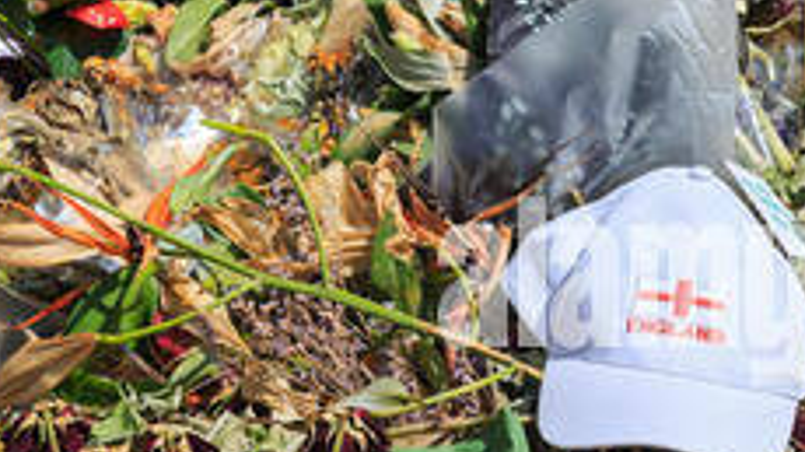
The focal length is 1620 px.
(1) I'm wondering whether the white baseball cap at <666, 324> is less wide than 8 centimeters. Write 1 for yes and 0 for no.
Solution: 0
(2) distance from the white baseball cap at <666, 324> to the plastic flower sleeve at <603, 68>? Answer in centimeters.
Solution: Roughly 18 centimeters
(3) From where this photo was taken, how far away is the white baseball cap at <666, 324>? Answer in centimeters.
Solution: Roughly 101 centimeters
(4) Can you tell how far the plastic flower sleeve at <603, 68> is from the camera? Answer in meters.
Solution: Roughly 1.06 meters
